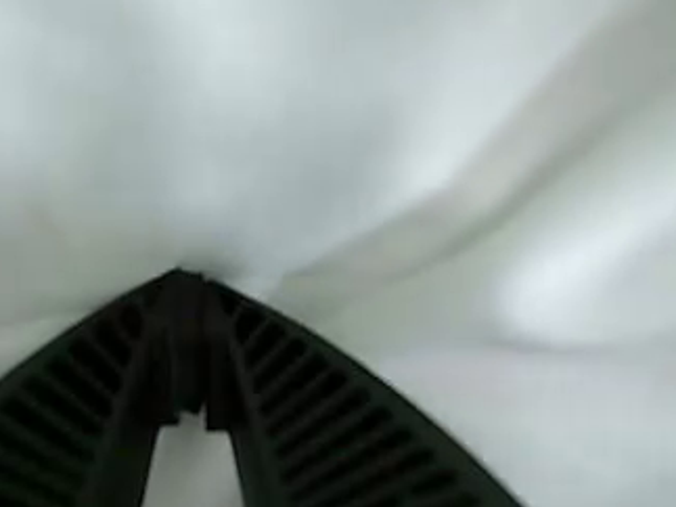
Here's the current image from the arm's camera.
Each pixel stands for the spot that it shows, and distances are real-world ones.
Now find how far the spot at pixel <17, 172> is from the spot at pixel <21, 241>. ~0.9 centimetres
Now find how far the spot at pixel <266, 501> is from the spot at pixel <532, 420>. ~5.0 centimetres
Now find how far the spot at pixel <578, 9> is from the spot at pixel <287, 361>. ~5.3 centimetres
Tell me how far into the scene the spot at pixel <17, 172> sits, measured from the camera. ~11.4 centimetres
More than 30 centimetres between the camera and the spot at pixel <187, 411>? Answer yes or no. no
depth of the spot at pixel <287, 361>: ~11.2 centimetres
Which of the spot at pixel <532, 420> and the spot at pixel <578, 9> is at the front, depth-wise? the spot at pixel <578, 9>
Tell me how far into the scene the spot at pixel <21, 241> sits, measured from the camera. ~11.8 centimetres
